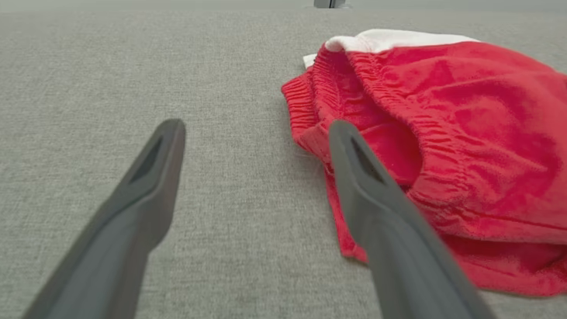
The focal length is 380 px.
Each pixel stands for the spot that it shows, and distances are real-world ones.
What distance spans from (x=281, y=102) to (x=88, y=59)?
158mm

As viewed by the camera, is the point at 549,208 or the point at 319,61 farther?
the point at 319,61

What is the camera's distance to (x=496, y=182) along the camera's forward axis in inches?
5.88

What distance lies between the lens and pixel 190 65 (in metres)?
0.276

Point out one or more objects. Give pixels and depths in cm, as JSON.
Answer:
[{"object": "garment", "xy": [487, 147], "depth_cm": 15.5}]

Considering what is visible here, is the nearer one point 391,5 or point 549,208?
point 549,208

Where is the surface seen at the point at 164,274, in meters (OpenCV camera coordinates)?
(-0.050, 0.048, 0.166)

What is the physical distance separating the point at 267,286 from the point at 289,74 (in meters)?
0.156

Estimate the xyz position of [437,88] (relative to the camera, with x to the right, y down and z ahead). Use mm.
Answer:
(78, -36, 190)

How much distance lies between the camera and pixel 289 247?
0.582 ft

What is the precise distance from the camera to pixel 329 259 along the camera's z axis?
17.5cm

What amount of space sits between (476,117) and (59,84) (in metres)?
0.258

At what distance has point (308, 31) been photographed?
322 mm

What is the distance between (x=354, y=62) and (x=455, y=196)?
9.2 centimetres

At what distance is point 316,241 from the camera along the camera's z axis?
0.592ft

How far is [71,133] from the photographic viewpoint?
0.219 meters

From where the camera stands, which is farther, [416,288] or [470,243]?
[470,243]

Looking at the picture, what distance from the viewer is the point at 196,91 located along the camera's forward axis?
0.827 feet
